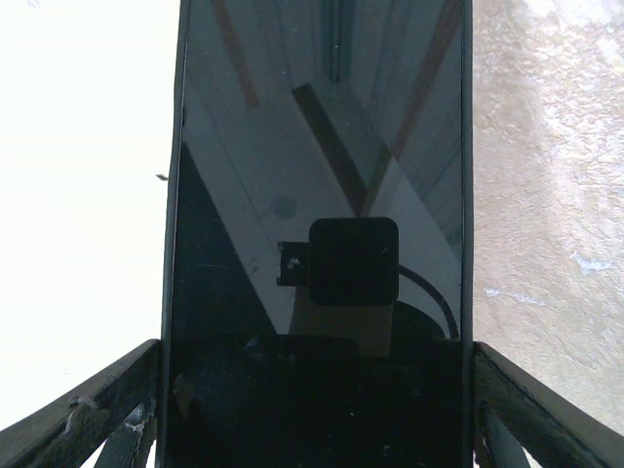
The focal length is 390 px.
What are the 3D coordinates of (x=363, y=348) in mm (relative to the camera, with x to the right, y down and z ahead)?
(12, 26, 86)

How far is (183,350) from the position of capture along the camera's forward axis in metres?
0.089

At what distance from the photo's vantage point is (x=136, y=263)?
0.144m

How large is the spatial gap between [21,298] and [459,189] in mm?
163

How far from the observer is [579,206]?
0.428ft

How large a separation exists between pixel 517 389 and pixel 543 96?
102 millimetres

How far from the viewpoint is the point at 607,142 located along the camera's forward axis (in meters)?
0.128

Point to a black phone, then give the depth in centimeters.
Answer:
(317, 146), 9.1 centimeters

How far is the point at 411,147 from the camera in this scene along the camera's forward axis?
88 millimetres

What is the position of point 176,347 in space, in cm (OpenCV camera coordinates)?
(-3.1, 2.7, 8.9)

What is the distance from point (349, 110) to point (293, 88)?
0.014 metres

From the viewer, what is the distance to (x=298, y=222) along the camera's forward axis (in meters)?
0.090

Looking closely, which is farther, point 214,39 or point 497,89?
point 497,89

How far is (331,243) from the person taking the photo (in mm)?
88

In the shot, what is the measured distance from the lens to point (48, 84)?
0.141 metres

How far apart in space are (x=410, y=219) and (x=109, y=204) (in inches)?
4.44

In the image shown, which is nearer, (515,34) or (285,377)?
(285,377)

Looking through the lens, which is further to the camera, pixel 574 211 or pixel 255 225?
pixel 574 211
